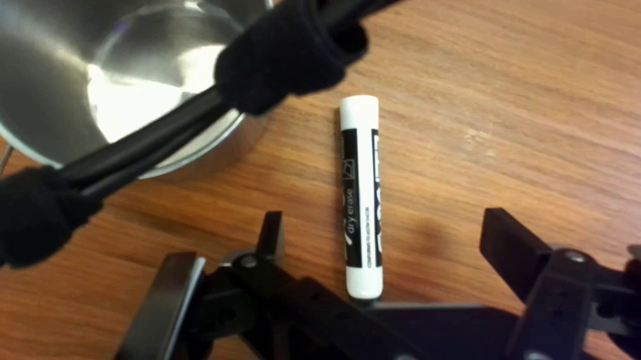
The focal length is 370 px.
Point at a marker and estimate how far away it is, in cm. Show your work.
Pixel: (363, 190)
Endpoints: (343, 198), (380, 197)
Apparent span = sqrt((380 - 343)^2 + (198 - 197)^2) = 37 px
Real span: about 1.8 cm
Distance = focal length * real span / apparent span = 370 * 1.8 / 37 = 18.0 cm
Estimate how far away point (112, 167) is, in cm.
9.3
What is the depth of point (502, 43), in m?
0.210
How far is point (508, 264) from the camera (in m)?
0.140
